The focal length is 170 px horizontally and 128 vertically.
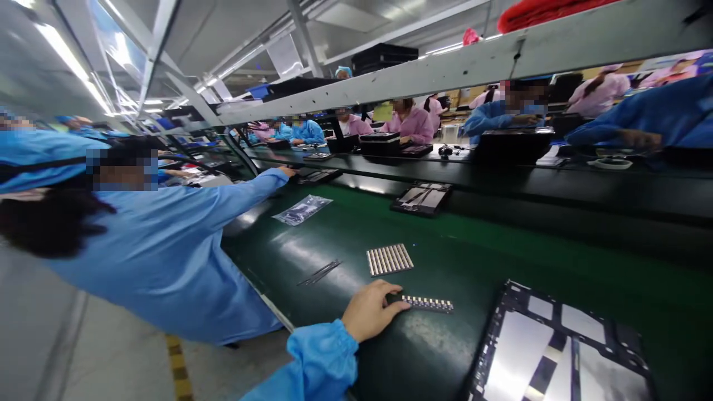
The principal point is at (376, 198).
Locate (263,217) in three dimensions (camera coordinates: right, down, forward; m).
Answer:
(-0.440, 0.096, 0.672)

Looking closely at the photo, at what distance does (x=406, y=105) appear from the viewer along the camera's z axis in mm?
1275

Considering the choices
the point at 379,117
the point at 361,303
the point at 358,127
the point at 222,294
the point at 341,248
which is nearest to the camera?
the point at 361,303

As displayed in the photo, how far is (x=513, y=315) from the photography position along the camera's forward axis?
0.882 feet

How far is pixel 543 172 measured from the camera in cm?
74.4

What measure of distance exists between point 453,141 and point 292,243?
3.526 metres

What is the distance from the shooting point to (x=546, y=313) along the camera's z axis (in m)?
0.266

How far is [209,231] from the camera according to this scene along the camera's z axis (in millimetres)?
557

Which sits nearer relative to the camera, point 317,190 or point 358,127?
point 317,190

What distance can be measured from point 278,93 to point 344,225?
1.801 feet

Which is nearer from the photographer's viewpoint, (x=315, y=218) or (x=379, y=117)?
(x=315, y=218)

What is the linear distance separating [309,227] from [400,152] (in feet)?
2.860

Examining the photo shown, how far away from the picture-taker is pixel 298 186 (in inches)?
35.04

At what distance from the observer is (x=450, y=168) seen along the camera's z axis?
1.022 meters

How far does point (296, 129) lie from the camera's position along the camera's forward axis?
6.969ft

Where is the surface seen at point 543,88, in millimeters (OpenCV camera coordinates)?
(761, -665, 783)

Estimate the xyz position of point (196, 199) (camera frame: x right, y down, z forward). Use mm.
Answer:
(-535, 2, 513)

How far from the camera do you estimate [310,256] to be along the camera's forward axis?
46.5 centimetres

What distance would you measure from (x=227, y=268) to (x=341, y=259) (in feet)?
1.476

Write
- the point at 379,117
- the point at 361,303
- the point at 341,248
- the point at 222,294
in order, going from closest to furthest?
the point at 361,303 → the point at 341,248 → the point at 222,294 → the point at 379,117

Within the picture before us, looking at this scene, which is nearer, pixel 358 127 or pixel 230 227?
pixel 230 227

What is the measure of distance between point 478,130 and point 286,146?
1.938 metres

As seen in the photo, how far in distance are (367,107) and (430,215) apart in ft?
1.476
